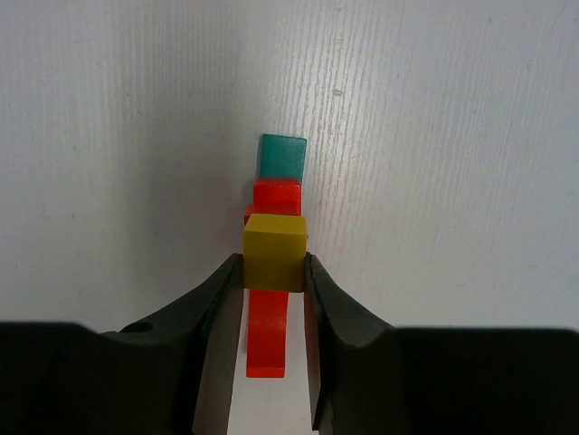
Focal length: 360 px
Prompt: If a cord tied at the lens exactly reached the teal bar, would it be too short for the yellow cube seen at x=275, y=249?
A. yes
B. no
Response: B. no

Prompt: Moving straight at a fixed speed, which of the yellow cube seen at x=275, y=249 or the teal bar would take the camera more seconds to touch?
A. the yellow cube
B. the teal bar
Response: B. the teal bar

